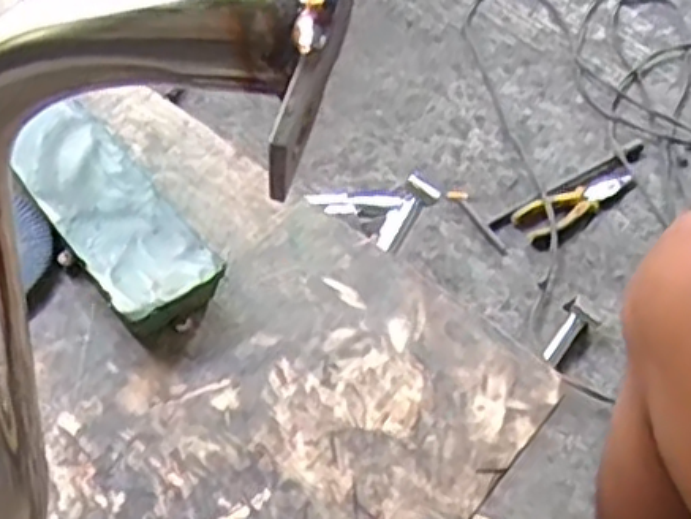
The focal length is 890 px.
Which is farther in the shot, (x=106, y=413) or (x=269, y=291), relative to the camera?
(x=269, y=291)

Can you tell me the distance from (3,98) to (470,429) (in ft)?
1.244

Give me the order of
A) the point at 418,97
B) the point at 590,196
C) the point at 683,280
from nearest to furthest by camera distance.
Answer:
the point at 683,280 < the point at 590,196 < the point at 418,97

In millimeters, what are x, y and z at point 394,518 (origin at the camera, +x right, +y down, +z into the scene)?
(26, 136, 472)

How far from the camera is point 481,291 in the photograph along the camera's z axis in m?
1.092

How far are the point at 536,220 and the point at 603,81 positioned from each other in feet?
1.069

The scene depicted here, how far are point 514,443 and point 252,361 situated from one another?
0.513ft

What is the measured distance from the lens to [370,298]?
1.808 feet

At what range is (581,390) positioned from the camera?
0.991 meters

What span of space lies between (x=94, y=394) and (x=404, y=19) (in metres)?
1.054

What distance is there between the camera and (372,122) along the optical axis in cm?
127.0

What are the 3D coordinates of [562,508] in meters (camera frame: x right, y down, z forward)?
(0.227, 0.261, 0.935)

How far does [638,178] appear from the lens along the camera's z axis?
121.2cm

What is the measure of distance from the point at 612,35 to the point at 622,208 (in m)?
0.371

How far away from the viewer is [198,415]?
49.7 cm

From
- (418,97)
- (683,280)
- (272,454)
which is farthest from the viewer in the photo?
(418,97)

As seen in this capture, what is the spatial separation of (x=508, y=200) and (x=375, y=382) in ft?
2.380

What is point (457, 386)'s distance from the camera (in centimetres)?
52.0

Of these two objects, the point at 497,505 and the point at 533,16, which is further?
the point at 533,16

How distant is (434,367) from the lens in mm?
526

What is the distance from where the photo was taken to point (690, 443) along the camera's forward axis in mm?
426

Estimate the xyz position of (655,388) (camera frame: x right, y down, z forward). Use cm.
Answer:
(15.3, 6.4, 44.0)

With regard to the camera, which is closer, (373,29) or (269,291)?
(269,291)
